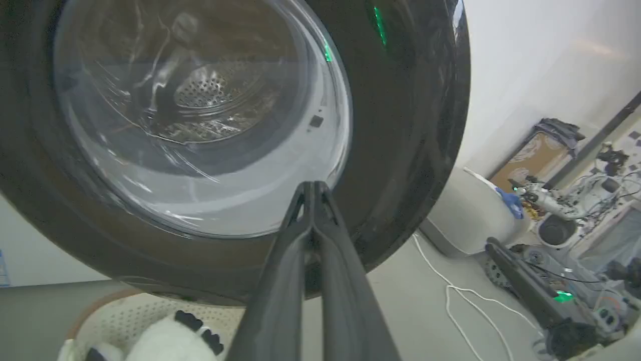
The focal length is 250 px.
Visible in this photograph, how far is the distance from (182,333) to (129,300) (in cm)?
10.2

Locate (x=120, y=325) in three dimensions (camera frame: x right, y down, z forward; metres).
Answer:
(-0.343, 0.261, 0.406)

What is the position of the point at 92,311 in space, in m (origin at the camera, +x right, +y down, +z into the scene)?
(-0.337, 0.204, 0.347)

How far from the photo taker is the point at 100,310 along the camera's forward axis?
361mm

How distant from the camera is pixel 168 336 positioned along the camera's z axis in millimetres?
390

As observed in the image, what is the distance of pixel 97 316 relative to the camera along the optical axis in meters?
0.360

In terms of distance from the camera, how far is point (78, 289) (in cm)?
45.8

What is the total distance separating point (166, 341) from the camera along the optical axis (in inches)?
15.02

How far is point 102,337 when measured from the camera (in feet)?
1.276

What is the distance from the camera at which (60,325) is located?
15.94 inches

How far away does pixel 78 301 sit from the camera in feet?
1.460
